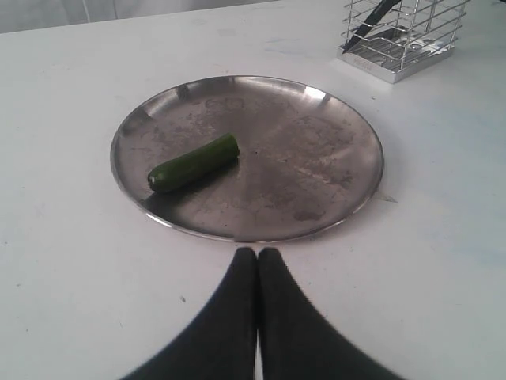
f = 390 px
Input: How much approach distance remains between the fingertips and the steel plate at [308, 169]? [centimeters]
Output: 24.6 centimeters
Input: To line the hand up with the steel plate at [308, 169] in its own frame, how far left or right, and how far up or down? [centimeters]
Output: 5.2 centimeters right, 5.5 centimeters down
